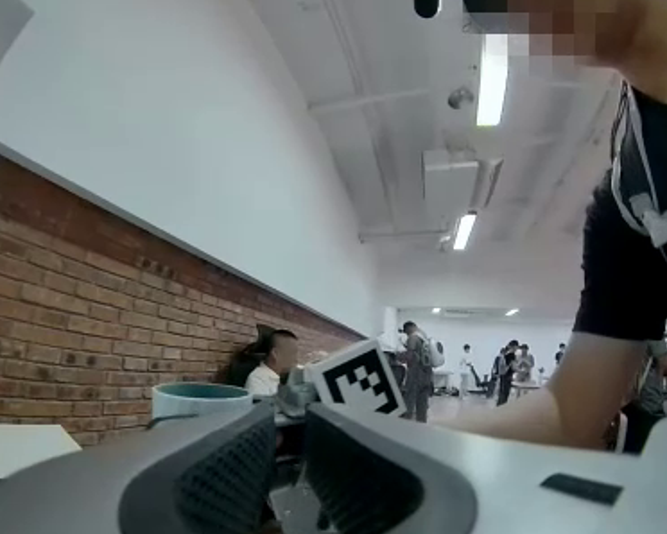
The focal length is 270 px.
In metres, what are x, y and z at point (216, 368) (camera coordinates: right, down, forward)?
(-0.594, 0.524, 1.244)

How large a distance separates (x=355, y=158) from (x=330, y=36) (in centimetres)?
133.8

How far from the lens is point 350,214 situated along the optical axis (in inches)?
138.73

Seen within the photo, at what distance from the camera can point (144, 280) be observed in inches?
34.21

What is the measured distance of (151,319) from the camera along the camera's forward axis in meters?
0.893

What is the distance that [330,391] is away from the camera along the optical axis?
17.4 cm

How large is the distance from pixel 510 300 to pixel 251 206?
492.8 centimetres

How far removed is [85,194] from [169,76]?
59.7cm

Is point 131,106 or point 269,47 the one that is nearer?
point 131,106

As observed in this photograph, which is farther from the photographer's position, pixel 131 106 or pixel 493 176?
pixel 493 176

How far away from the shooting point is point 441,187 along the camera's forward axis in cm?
256.1

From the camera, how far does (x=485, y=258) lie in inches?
190.82

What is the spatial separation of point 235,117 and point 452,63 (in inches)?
71.03

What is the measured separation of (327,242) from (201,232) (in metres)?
1.629

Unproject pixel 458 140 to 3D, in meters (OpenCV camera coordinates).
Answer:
(1.323, -1.313, 2.648)

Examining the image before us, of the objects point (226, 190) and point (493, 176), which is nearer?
point (226, 190)

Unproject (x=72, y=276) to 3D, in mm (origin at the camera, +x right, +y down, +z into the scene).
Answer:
(-799, 22, 606)

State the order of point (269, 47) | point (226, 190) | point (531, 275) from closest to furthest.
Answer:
point (226, 190) < point (269, 47) < point (531, 275)

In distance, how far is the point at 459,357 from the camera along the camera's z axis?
5054 millimetres

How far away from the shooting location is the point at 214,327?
1.246 m

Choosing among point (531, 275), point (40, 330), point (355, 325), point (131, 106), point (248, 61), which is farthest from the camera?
point (531, 275)

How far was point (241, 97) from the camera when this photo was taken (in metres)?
1.272

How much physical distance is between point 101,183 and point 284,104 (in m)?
1.488
